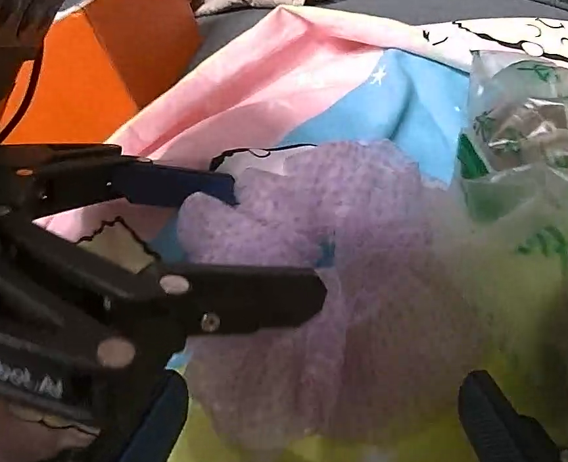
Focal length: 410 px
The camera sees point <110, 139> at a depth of 9 inches.
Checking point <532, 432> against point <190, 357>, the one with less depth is point <532, 432>.
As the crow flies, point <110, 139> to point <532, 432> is 10 inches.
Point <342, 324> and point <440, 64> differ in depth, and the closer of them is point <342, 324>.
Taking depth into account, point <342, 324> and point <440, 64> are 7 inches apart.
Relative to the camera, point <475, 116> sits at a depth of 5 inches.
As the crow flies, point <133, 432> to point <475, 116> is 6 inches.
